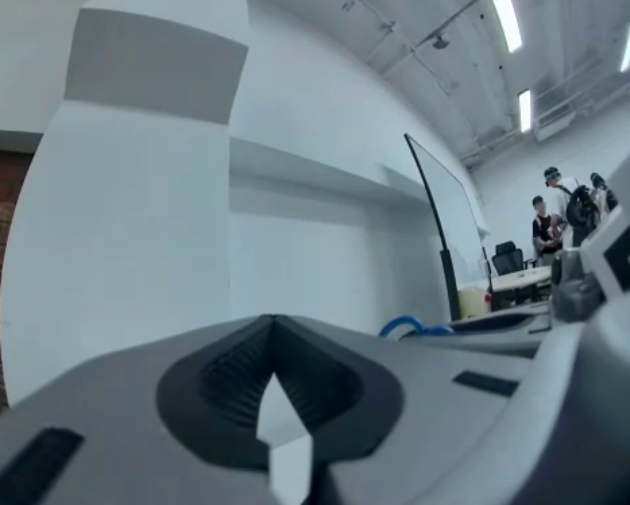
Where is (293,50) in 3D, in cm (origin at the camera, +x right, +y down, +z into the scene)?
(-6.7, -105.9, 75.9)

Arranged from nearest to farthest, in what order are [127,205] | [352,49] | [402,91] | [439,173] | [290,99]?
[127,205] → [290,99] → [439,173] → [352,49] → [402,91]

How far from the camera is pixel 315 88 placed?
0.76 meters

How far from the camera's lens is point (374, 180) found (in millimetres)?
834

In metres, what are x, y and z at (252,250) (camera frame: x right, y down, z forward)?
(-0.182, -0.003, 0.585)

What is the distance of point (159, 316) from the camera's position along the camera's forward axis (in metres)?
0.26

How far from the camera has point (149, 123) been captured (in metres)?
0.28

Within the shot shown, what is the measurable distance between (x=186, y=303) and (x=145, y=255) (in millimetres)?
105

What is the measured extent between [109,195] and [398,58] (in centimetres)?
262.5

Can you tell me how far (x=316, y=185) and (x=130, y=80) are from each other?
68.7 centimetres

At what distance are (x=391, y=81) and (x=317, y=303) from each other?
2.57 m

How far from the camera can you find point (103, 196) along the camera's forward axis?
0.22m

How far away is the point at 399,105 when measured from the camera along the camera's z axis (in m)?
1.70

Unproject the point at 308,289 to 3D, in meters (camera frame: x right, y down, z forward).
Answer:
(-0.021, 0.125, 0.692)

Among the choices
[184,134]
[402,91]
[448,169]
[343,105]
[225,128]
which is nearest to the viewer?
[184,134]

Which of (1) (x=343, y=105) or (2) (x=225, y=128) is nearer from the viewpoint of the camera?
(2) (x=225, y=128)

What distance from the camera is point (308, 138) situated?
24.39 inches

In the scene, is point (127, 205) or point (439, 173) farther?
point (439, 173)

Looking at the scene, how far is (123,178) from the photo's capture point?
244mm

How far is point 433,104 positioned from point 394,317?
2954 millimetres

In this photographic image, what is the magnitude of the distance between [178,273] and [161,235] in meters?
0.07

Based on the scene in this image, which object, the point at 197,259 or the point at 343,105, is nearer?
the point at 197,259

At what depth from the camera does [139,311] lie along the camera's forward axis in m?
0.24
